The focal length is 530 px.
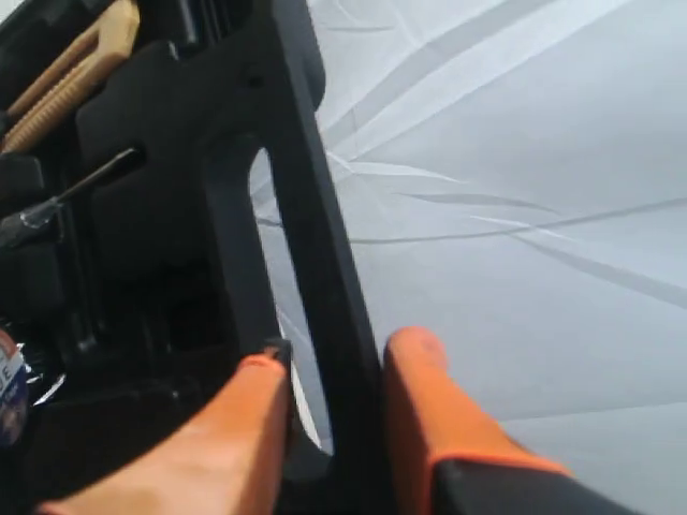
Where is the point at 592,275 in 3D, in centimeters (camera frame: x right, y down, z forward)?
(17.9, 2.8, 38.2)

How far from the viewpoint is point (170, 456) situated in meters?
0.071

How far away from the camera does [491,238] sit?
0.421 metres

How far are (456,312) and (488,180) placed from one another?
0.113 m

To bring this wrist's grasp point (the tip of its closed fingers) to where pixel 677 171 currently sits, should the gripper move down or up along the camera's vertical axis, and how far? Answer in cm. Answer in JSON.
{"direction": "up", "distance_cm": 7.4}

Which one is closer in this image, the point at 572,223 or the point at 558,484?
the point at 558,484

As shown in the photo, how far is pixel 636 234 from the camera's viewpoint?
1.196 ft

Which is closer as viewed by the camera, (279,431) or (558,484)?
(558,484)

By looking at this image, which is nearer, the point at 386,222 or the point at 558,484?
the point at 558,484

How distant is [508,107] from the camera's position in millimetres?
405

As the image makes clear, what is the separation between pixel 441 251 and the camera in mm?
448

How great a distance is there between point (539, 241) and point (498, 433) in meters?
0.345

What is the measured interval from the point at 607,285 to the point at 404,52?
245 millimetres

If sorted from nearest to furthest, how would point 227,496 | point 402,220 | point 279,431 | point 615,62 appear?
point 227,496 < point 279,431 < point 615,62 < point 402,220

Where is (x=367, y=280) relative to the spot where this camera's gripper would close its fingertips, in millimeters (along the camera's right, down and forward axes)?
(24, 10, 375)

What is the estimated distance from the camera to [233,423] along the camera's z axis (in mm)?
80

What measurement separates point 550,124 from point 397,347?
329 mm

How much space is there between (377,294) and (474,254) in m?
0.103

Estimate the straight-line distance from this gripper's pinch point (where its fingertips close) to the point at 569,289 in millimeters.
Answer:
319

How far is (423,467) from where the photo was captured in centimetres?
8.1

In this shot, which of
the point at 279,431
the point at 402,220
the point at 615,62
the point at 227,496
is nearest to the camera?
the point at 227,496

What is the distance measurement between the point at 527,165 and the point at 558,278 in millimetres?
87

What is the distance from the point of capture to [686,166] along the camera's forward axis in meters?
0.346

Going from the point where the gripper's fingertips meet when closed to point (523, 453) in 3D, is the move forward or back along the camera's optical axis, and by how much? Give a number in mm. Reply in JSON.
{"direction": "back", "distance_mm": 46}

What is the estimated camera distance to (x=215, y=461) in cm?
7.0

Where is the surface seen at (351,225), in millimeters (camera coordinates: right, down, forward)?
(9, -9, 498)

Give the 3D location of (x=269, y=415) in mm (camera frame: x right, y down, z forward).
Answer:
(-12, 30, 90)
